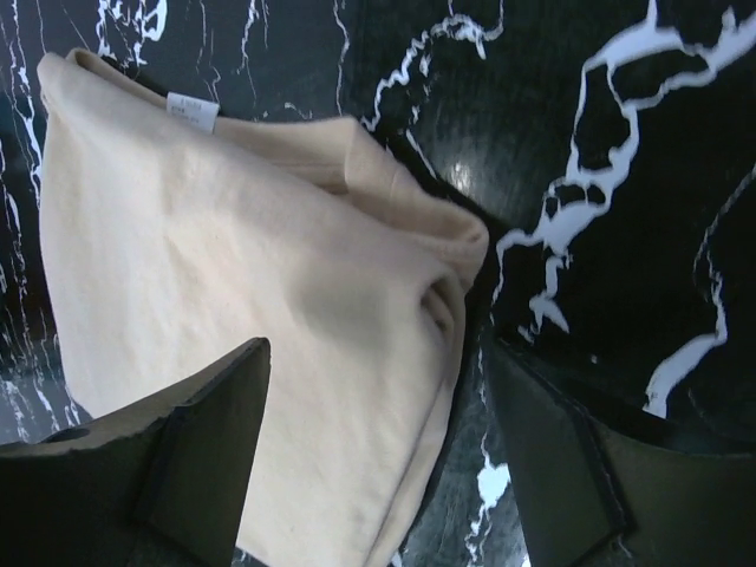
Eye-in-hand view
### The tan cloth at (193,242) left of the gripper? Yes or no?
yes

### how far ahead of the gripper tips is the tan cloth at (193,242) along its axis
4.6 cm

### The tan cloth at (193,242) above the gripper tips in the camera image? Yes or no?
yes

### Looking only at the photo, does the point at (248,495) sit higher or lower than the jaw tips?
lower

